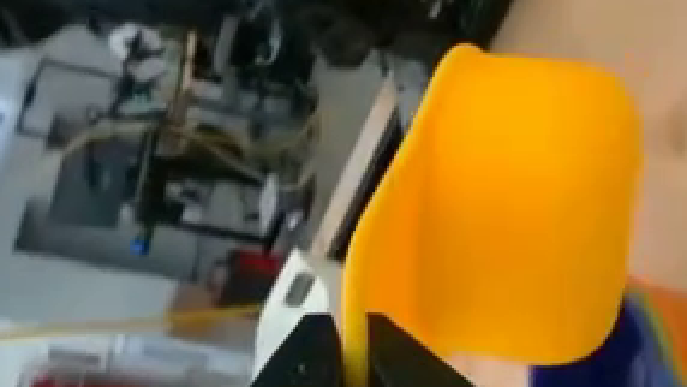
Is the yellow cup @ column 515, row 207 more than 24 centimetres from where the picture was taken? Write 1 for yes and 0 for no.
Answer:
0
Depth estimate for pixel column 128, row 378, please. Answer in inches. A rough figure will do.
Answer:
Depth: 192 inches.
